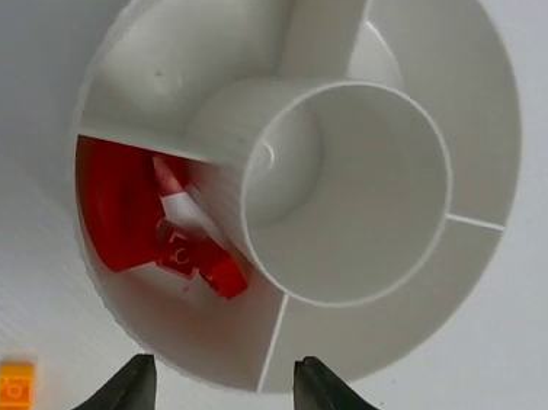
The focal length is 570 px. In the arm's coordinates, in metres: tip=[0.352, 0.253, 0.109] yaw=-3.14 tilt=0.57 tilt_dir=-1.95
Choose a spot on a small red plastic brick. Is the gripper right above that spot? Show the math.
Small red plastic brick: pixel (218, 266)
Spot straight below the gripper: (173, 264)
Gap right in the image ≈ 0.014 m
Gap up in the image ≈ 0.005 m
Image right, in the arm's axes = (cos(yaw), sin(yaw)) = (cos(-3.14), sin(-3.14)) = (-1.000, -0.002)
Image up, in the arm's axes = (-sin(yaw), cos(yaw)) = (0.002, -1.000)
Move = gap right * image right + gap up * image up = 0.014 * (-1.000, -0.002) + 0.005 * (0.002, -1.000) = (-0.014, -0.005) m
Target = tip + move = (0.352, 0.253) + (-0.014, -0.005) = (0.338, 0.248) m
Length of the move = sqrt((-0.014)^2 + (-0.005)^2) = 0.015 m
Lined up (within 0.02 m)? 0.015 < 0.02, so yes
